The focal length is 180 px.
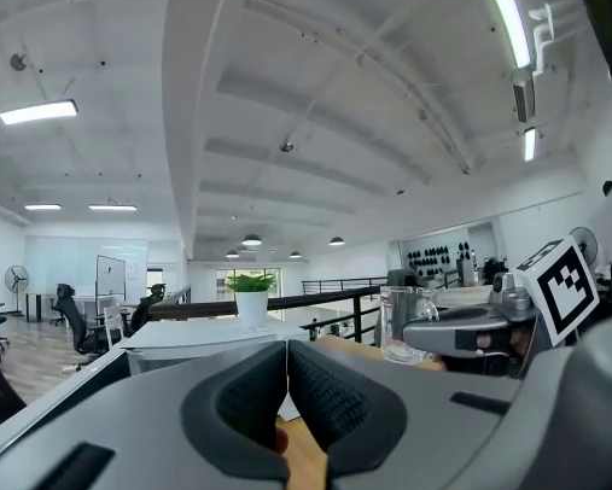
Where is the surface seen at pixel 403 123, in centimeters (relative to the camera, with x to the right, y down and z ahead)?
(195.1, -237.5, 306.3)

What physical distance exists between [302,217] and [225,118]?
4.969 metres

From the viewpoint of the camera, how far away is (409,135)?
3.402 meters

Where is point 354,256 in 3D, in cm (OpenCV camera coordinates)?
(198.5, 46.1, 743.2)

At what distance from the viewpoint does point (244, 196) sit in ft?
16.807

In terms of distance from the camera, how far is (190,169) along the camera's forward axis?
150.9 cm

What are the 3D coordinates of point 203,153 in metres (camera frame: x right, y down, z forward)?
(-2.146, -1.985, 3.339)

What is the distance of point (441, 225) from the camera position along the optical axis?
5626mm

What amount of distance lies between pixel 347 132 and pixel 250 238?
3509mm

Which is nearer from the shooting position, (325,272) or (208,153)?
(208,153)

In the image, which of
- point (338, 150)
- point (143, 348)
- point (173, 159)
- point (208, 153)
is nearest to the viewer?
point (143, 348)

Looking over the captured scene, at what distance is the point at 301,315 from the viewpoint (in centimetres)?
716.3

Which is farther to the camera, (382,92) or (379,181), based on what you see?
(379,181)

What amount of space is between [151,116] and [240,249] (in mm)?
5872

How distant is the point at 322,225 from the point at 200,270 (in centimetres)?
541.8

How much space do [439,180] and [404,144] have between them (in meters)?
2.663

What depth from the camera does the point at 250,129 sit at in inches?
121.92

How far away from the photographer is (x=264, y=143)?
352.7 cm

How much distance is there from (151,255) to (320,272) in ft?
20.510

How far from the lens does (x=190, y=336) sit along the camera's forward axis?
1.253 feet

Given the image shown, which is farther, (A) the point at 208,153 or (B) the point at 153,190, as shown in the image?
(B) the point at 153,190

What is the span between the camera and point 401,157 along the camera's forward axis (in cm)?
419.6

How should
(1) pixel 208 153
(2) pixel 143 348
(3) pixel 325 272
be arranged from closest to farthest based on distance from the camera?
(2) pixel 143 348 → (1) pixel 208 153 → (3) pixel 325 272
